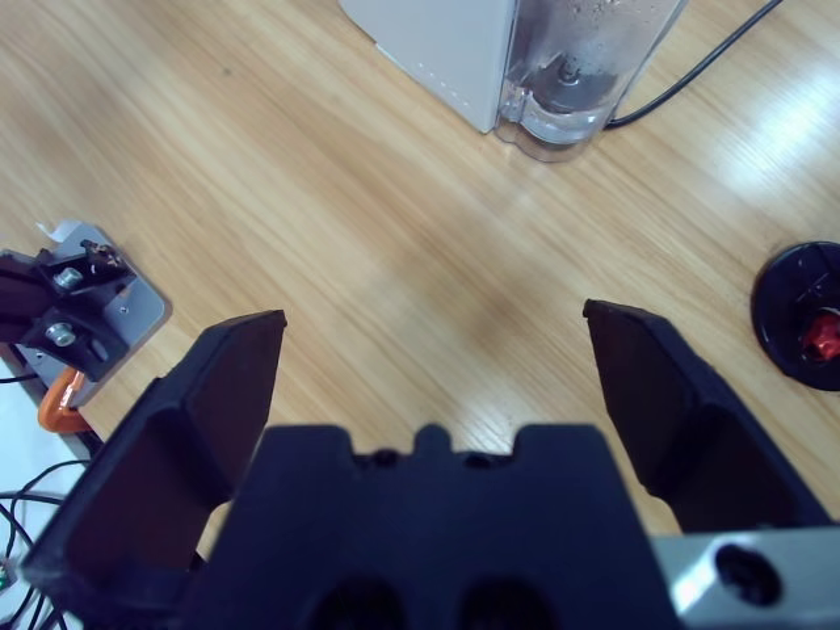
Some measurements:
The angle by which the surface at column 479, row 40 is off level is 90°.
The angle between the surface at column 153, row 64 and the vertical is 90°.
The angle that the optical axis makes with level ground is 79°.
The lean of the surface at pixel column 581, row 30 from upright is 8°.
